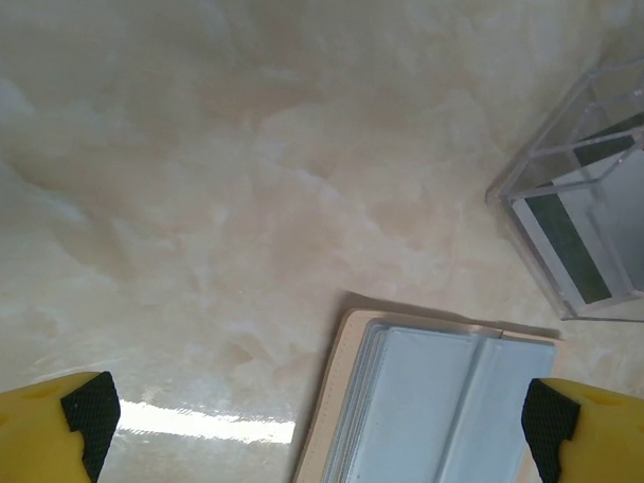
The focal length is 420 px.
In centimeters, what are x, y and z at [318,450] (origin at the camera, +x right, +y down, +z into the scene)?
(-0.2, 9.6, 18.9)

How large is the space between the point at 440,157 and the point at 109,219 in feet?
0.453

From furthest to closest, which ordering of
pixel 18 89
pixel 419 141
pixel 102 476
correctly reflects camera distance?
pixel 419 141, pixel 102 476, pixel 18 89

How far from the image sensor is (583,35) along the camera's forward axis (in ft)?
0.704

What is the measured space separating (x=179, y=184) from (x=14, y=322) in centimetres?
6.8

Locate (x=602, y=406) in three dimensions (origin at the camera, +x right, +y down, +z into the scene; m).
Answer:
(0.051, 0.030, 0.075)

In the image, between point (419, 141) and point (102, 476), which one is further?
point (419, 141)

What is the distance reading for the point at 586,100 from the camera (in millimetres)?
219

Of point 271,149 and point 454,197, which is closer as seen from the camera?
point 271,149

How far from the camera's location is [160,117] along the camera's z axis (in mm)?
137

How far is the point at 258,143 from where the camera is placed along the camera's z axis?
0.501 ft

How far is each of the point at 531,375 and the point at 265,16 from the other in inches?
8.89

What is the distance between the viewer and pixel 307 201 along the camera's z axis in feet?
0.542

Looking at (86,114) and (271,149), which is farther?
(271,149)

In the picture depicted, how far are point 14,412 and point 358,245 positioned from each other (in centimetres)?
13.2

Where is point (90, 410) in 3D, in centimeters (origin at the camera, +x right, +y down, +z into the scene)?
(-4.7, 3.4, 8.3)

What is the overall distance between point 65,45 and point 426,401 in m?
0.211

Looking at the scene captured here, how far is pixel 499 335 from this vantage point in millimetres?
228

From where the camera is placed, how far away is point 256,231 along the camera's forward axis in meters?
0.158

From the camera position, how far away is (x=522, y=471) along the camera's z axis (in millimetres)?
250

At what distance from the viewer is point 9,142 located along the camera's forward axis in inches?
4.75

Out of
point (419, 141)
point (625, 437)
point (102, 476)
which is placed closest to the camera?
point (625, 437)

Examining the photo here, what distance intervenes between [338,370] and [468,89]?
140 mm
